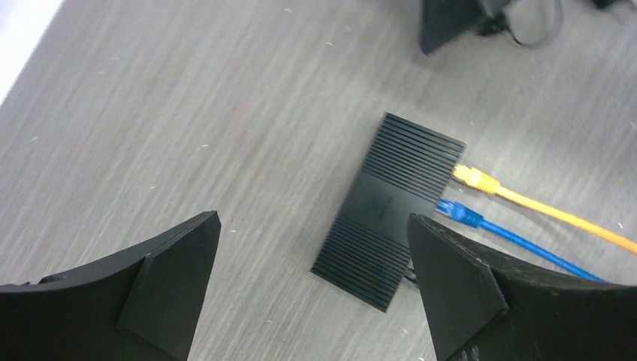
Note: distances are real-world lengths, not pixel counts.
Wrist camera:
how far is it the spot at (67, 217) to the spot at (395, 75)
36.2 cm
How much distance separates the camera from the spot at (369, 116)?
28.5 cm
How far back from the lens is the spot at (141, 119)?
33.5 cm
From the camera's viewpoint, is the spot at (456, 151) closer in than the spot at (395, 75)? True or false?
true
